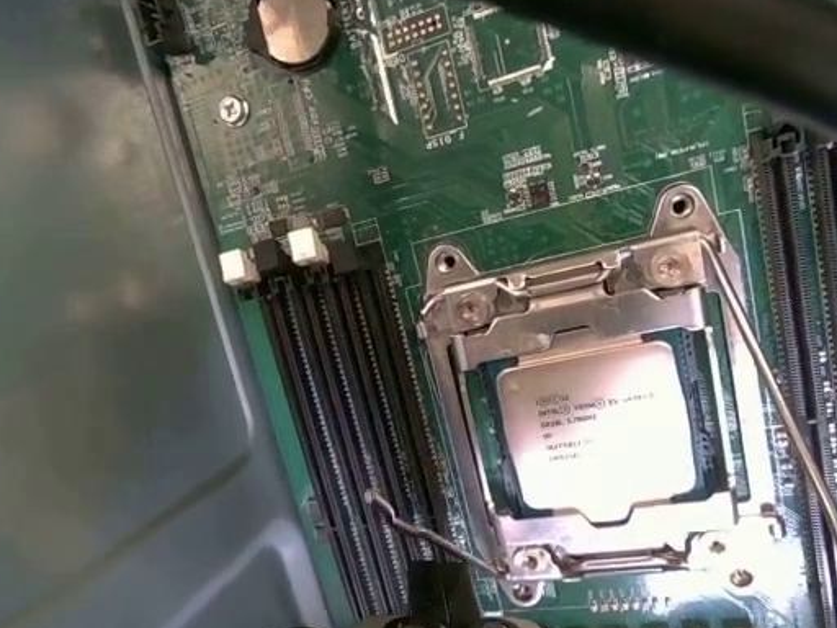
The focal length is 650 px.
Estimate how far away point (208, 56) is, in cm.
17.0
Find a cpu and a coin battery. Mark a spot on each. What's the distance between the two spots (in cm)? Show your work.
Cpu: at (597, 424), depth ≈ 15.7 cm
Coin battery: at (291, 18), depth ≈ 15.6 cm
Gap across the image ≈ 12.4 cm
Depth gap = 15.7 - 15.6 = 0.1 cm
Distance = √(gap across the image² + depth gap²) = √(12.4² + 0.1²) = 12.4 cm
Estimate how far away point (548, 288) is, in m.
0.153
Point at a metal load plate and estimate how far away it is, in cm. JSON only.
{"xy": [474, 318], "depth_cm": 16.0}
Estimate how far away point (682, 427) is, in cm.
15.1
